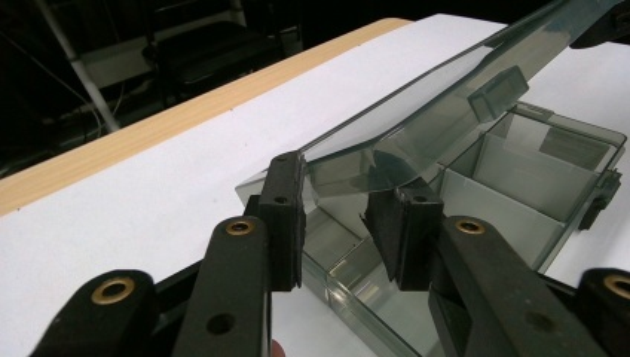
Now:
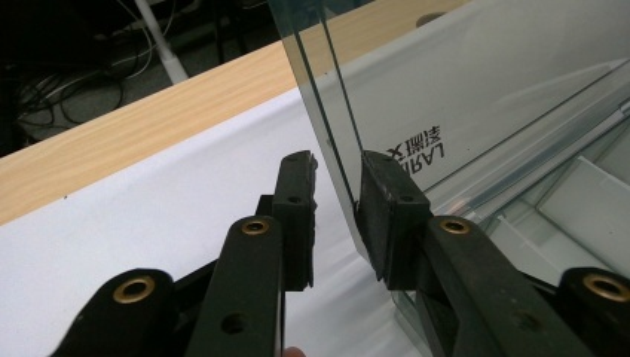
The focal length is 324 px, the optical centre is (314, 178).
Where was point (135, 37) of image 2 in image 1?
[84, 120]
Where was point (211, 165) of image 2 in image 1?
[140, 175]
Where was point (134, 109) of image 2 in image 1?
[79, 151]
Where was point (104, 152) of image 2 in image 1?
[52, 183]
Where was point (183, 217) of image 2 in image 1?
[116, 209]
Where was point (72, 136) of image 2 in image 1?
[21, 176]
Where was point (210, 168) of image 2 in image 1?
[139, 177]
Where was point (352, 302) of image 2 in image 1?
hidden
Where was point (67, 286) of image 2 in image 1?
[18, 265]
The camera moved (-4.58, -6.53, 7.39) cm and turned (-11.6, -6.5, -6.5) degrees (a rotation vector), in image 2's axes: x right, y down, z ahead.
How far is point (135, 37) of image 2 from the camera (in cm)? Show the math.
In image 1: (84, 120)
Lens distortion: small
With the camera's turn undone = (84, 120) rotated by (11.6, 6.5, 6.5) degrees = (134, 31)
Shift in y = 31 - 37 = -6 px, too small to triangulate
Depth by eye ≈ 152.0 cm
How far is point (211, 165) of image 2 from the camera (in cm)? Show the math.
In image 1: (140, 175)
Lens distortion: small
With the camera's turn undone = (140, 175) rotated by (11.6, 6.5, 6.5) degrees = (186, 93)
Shift in y = 93 - 165 = -72 px
Pixels from centre = 93 - 178 = -85 px
Depth = (focal length * move down - pixels from centre * move ahead) / shift = (324 * (-6.53) - (-85) * 7.39) / (-72) = (-2115.72 - (-628.15)) / (-72) = -1487.57 / (-72) = 20.7 cm
